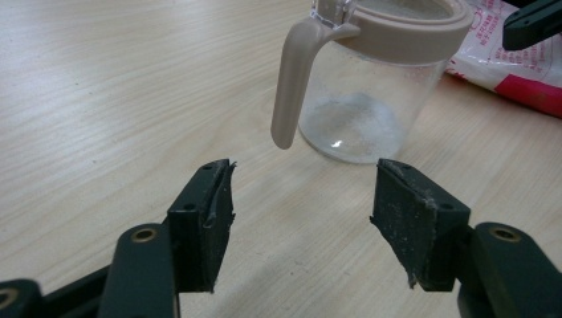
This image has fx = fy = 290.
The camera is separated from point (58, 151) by 17.8 centimeters.
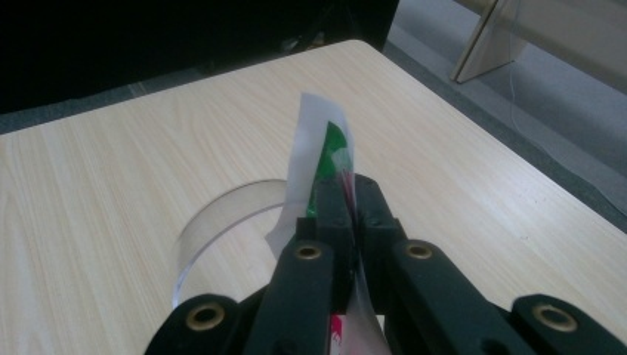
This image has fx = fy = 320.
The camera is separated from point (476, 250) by 32.9 centimeters.
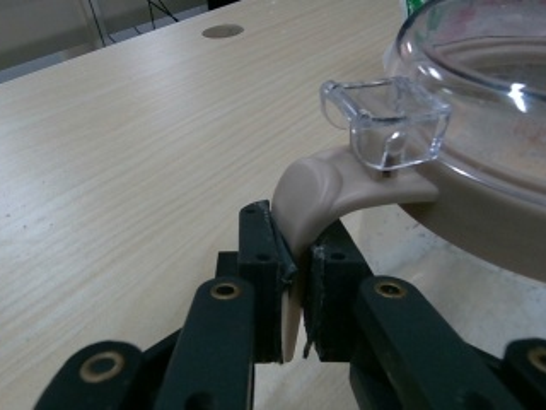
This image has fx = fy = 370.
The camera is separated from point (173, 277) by 16.9 centimeters.
